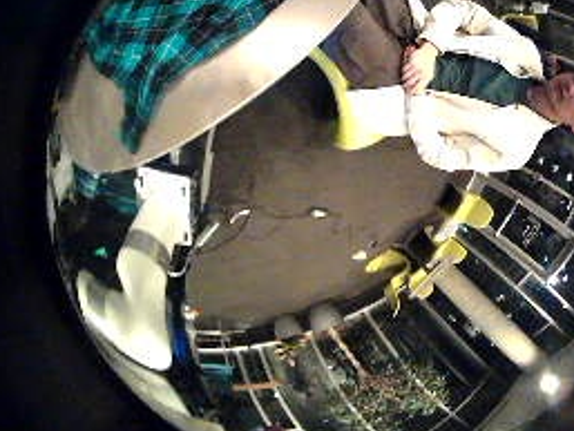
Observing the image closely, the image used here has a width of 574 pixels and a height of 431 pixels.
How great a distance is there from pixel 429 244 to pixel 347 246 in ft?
5.41

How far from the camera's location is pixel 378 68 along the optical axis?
0.990ft

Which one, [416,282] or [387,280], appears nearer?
[416,282]

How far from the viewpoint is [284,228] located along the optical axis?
1459 mm

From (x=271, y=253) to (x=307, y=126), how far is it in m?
1.16

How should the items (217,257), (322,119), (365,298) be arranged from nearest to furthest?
(322,119), (217,257), (365,298)

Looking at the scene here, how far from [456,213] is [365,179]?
1.65 m

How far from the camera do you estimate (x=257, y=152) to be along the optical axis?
101.5cm

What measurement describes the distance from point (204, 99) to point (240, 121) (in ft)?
2.55

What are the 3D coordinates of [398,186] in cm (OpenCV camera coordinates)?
(112.1, -25.8, 143.3)

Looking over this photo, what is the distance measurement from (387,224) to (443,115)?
1738mm

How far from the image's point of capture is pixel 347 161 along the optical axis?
1149 millimetres

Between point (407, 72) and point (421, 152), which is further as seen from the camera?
point (421, 152)

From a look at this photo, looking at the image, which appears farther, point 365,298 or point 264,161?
point 365,298

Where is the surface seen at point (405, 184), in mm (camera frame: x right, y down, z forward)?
(1220, -284, 1435)

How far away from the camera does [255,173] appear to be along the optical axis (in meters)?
1.10

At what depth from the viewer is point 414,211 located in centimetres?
178.6

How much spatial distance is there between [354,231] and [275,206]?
90.5 cm

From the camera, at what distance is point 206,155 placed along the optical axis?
2.640 ft

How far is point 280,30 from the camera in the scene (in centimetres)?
15.1

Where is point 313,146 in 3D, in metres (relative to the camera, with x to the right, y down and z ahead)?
(0.159, -0.450, 1.034)

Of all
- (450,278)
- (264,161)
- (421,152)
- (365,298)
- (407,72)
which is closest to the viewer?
(407,72)

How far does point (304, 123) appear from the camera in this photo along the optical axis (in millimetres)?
930
